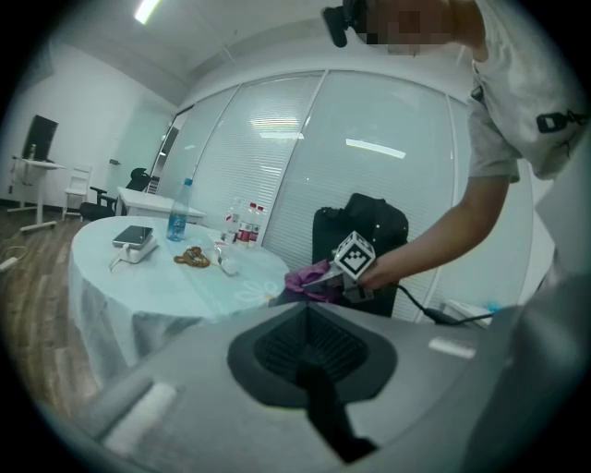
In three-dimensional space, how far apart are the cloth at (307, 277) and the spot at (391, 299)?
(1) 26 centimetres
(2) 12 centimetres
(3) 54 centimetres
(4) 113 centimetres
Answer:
3
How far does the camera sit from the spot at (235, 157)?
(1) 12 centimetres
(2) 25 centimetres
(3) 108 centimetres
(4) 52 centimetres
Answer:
3
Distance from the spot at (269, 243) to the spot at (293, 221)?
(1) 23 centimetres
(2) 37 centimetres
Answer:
1
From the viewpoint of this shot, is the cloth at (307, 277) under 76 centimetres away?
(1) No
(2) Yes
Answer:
2
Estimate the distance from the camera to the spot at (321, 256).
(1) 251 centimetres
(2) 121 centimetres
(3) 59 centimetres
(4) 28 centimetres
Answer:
3
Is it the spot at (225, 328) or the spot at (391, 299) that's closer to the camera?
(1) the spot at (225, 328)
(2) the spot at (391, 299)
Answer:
1
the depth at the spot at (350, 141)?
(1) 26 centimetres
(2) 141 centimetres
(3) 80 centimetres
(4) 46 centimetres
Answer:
3
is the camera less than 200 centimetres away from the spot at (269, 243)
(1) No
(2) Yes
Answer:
2
